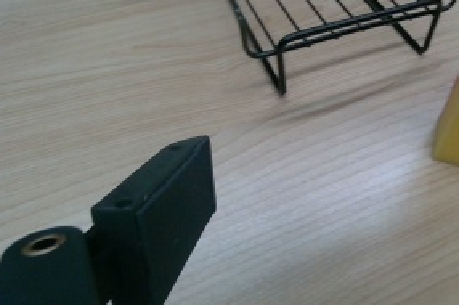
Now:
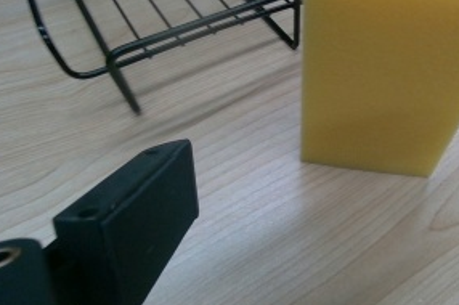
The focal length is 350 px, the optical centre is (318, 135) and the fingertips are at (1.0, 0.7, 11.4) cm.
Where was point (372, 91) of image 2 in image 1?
out of view
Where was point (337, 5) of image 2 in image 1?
out of view
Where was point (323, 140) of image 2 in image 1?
out of view
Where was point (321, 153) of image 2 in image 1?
[458, 153]
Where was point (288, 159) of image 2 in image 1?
[420, 155]
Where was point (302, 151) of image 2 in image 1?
[434, 149]
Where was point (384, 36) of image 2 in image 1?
out of view
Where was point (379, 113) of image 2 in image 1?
out of view
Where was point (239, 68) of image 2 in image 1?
[370, 65]
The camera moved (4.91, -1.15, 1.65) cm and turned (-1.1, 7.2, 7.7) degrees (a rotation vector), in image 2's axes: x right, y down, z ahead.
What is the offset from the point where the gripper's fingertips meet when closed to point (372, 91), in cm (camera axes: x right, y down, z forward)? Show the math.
In image 1: out of view, so can't triangulate
Estimated depth ≈ 13.8 cm
Right of the camera = (x - centre x) · depth / focal length = (372 - 318) · 13.8 / 350 = 2.1 cm
Down from the camera = (y - centre y) · depth / focal length = (91 - 135) · 13.8 / 350 = -1.7 cm
Offset = (right, down, depth) - fingertips = (2.1, -1.7, 13.8) - (1.0, 0.7, 11.4) = (1.1, -2.4, 2.4) cm
Between the fingers? no
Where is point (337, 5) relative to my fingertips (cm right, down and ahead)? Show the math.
In image 1: out of view, so can't triangulate
Estimated depth ≈ 11.0 cm
Right of the camera = (x - centre x) · depth / focal length = (337 - 318) · 11.0 / 350 = 0.6 cm
Down from the camera = (y - centre y) · depth / focal length = (5 - 135) · 11.0 / 350 = -4.1 cm
Offset = (right, down, depth) - fingertips = (0.6, -4.1, 11.0) - (1.0, 0.7, 11.4) = (-0.4, -4.8, -0.4) cm
Between the fingers? no
